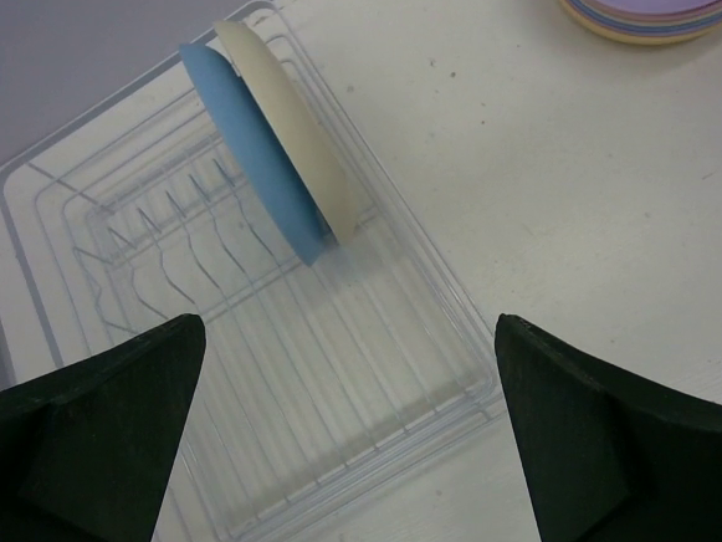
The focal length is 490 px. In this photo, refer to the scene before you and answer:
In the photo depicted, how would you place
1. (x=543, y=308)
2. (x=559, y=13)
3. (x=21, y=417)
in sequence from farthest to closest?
(x=559, y=13) > (x=543, y=308) > (x=21, y=417)

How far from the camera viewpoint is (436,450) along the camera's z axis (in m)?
0.415

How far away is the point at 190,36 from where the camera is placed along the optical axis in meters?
0.556

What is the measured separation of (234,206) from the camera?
508mm

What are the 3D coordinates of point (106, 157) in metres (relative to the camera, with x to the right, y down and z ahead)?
(-0.292, -0.130, 0.556)

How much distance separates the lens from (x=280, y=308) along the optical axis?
472 mm

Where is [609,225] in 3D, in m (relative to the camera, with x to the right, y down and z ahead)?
(0.221, -0.040, 0.427)

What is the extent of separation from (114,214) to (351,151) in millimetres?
272

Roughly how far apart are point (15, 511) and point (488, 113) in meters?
0.479

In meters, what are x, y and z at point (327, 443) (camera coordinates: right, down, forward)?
(-0.030, 0.154, 0.434)

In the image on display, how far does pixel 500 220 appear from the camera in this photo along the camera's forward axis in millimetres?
449

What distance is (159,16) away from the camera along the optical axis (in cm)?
52.0

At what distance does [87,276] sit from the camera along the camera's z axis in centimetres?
52.4

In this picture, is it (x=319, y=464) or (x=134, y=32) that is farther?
(x=134, y=32)

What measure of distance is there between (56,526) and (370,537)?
1.251 feet

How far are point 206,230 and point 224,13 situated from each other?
25.5 cm

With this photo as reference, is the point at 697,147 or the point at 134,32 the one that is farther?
the point at 134,32

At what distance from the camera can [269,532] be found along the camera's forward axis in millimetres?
428

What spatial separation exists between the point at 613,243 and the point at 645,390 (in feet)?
1.255

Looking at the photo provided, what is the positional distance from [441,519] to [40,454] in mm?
390

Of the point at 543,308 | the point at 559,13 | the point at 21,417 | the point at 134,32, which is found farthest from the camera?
the point at 134,32

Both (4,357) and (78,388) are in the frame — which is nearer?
(78,388)

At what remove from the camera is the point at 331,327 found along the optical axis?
0.458 meters
